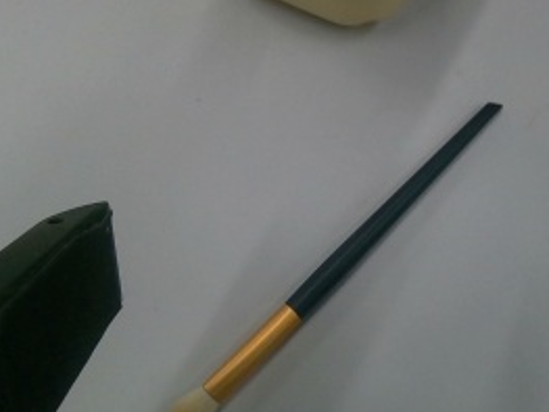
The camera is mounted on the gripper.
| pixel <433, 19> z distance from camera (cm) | 19 |
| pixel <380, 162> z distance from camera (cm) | 17 |
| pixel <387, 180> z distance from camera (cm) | 16 |
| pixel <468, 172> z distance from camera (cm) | 16 |
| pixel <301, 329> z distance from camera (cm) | 15 |
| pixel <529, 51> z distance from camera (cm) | 18 |
